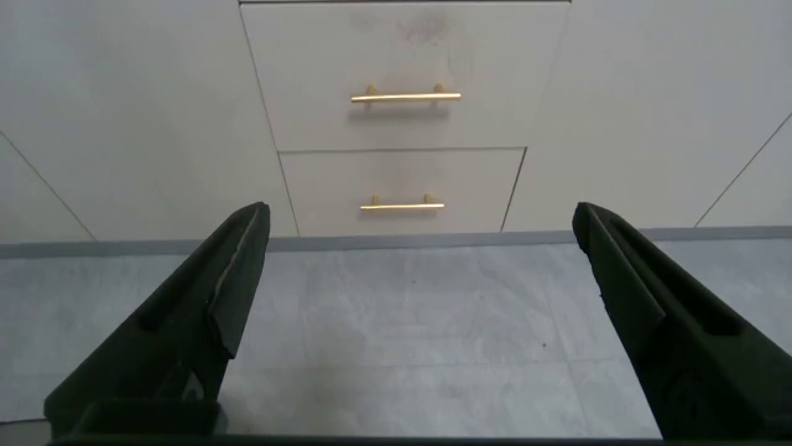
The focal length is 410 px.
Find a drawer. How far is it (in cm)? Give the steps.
Location: (337, 48)
Endpoints: (258, 77), (548, 73)
Size in pixels = √((548 - 258)² + (77 - 73)²) = 290 px
Actual size ≈ 39.4 cm
Distance = focal length · actual size / size in pixels = 410 · 39.4 / 290 = 55.7 cm
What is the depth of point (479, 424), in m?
0.682
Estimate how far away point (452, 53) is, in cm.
52.8
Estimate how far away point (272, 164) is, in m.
0.658
